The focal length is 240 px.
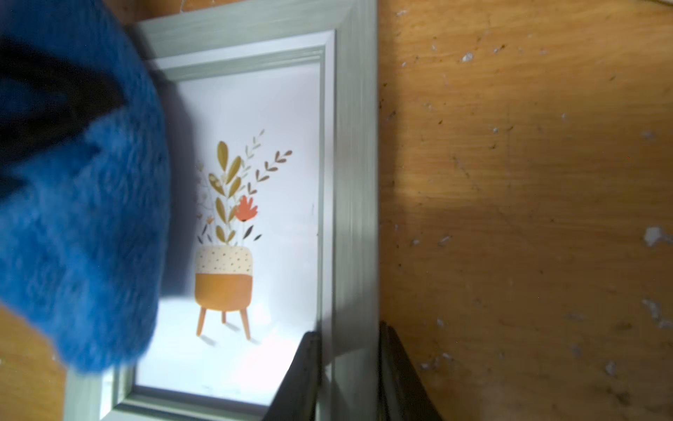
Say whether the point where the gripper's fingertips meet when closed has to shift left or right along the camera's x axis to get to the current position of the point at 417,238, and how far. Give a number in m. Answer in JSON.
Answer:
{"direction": "right", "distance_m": 0.029}

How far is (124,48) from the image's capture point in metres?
0.100

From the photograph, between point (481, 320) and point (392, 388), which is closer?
point (392, 388)

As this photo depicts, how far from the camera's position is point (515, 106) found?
95 mm

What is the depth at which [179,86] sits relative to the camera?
119 mm

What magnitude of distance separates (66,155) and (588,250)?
0.189m

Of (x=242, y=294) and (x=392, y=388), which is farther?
(x=242, y=294)

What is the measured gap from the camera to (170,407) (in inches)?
4.15

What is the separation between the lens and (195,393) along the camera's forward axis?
10.6cm

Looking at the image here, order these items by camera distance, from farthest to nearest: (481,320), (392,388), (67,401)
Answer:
1. (67,401)
2. (481,320)
3. (392,388)

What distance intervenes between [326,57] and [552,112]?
93 mm

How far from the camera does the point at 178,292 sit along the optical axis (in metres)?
0.111

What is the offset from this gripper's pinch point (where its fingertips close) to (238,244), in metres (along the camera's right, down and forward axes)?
(-0.049, -0.036, 0.013)

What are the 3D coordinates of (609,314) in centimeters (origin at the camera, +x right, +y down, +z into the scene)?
(9.7, 3.5, 8.4)

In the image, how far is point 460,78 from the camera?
100mm

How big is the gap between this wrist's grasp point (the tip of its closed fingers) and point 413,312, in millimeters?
29

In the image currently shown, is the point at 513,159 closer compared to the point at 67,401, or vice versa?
the point at 513,159

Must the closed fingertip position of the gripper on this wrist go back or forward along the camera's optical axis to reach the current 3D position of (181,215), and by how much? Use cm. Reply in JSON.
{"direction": "forward", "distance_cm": 1.9}

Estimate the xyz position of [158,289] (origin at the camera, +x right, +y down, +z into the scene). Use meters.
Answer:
(-0.074, 0.031, 0.098)

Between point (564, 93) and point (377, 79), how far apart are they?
2.87 inches

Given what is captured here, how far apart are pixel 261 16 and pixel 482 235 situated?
0.132 meters

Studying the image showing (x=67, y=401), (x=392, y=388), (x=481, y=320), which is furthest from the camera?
(x=67, y=401)

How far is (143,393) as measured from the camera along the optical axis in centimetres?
11.1

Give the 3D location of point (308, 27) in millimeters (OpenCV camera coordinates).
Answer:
(-12, -75, 103)

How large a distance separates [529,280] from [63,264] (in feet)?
0.544

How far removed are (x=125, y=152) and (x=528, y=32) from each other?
0.550 feet

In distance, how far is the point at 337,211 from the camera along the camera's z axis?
3.69 inches
